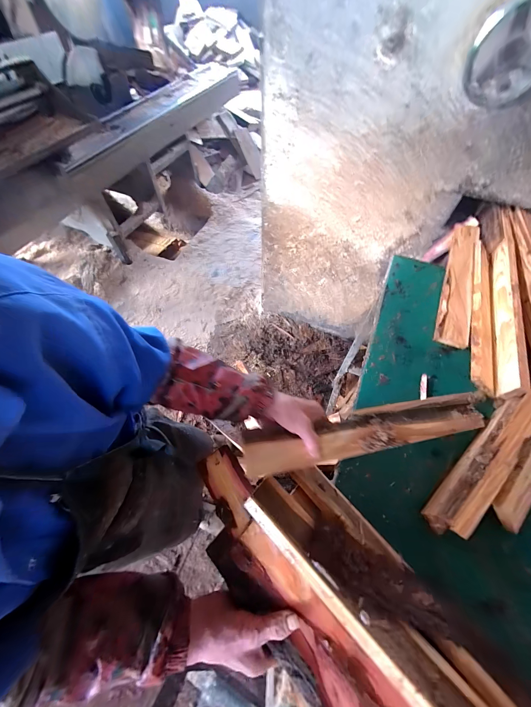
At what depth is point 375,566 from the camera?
34.2 centimetres

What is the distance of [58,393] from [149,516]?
0.51 m

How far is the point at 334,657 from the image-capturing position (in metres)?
0.30

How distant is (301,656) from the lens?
1.043 ft

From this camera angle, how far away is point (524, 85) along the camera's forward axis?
1.926ft

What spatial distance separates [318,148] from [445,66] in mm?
350

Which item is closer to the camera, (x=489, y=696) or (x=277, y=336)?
(x=489, y=696)

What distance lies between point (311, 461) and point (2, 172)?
1.83 meters

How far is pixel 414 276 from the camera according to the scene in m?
0.76

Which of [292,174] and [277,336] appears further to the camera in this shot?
[277,336]

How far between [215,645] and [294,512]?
6.61 inches

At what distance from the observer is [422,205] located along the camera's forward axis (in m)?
0.86

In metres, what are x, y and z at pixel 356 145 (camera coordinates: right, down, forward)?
(0.292, -0.669, 0.798)

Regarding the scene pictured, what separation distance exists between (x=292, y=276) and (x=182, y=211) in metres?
1.80

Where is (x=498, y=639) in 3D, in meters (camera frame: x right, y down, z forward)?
(0.344, 0.422, 0.366)

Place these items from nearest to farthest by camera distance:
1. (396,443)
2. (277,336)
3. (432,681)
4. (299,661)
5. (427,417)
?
(432,681)
(299,661)
(396,443)
(427,417)
(277,336)

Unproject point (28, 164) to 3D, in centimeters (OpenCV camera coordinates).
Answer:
(-115.9, -92.8, 121.6)

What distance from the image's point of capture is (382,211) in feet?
3.02

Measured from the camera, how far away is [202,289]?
187.2cm

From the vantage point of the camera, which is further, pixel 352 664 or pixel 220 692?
pixel 220 692

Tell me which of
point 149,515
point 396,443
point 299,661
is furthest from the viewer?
point 149,515

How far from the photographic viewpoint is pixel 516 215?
76.3cm

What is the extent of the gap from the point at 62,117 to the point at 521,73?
6.324 ft
